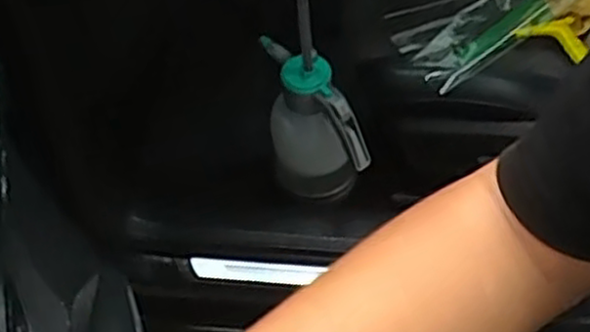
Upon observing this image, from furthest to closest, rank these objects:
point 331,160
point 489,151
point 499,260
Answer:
point 331,160 → point 489,151 → point 499,260

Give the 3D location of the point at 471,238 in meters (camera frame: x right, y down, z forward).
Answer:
(0.084, 0.034, 0.348)

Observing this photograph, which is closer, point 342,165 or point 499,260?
point 499,260

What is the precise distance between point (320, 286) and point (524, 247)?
0.098 meters

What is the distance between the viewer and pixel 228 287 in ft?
3.715

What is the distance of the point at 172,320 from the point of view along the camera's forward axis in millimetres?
1121

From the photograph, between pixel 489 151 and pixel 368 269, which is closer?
pixel 368 269

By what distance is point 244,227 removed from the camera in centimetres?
109.2

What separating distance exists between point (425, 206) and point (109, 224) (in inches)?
32.45

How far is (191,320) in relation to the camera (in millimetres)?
1133

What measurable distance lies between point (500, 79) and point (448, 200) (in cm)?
63.0

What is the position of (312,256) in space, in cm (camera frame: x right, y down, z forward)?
(2.6, 13.2, 108.7)

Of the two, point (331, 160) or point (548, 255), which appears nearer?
point (548, 255)

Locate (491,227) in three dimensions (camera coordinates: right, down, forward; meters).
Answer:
(0.094, 0.029, 0.351)

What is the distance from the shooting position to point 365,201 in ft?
3.549

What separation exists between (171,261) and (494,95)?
0.516 m

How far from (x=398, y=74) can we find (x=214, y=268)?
1.281 feet

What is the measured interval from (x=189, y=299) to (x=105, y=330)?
35.6cm

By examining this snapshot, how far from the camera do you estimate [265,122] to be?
124.0 cm

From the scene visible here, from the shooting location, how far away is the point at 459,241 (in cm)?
34.8

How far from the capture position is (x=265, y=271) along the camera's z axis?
1.091 meters

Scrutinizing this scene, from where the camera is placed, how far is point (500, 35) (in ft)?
3.322

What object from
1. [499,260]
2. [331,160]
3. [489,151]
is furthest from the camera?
[331,160]
